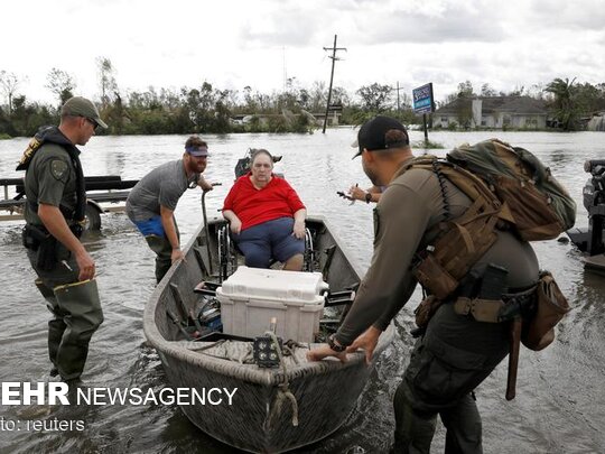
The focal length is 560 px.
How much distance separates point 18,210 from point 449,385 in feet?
35.2

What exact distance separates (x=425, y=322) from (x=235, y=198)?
3.75m

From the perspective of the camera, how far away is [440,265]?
2.52m

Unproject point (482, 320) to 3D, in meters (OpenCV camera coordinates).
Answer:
(0.80, 0.42, 2.51)

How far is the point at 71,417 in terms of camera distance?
4354 millimetres

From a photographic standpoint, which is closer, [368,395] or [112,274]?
[368,395]

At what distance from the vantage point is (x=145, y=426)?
4255mm

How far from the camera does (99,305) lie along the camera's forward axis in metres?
4.40

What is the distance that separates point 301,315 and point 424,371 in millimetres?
1482

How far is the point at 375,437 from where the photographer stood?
4072 mm

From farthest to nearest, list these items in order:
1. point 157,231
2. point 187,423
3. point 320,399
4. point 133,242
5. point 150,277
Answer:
point 133,242 → point 150,277 → point 157,231 → point 187,423 → point 320,399

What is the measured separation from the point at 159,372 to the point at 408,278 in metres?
3.33

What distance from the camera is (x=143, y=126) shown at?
63900mm

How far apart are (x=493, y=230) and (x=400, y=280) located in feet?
1.57

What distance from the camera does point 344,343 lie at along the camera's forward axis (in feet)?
9.00

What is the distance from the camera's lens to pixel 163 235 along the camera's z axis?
20.4 ft

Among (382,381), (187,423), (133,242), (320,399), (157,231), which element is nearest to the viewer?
(320,399)

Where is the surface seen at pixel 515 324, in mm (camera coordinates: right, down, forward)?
(985, 450, 2591)

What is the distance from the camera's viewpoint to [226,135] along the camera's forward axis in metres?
63.6

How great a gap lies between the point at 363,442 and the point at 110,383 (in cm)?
236

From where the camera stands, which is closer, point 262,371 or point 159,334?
point 262,371

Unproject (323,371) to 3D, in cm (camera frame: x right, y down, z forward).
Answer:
(12, 83, 320)

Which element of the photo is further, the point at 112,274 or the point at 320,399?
the point at 112,274
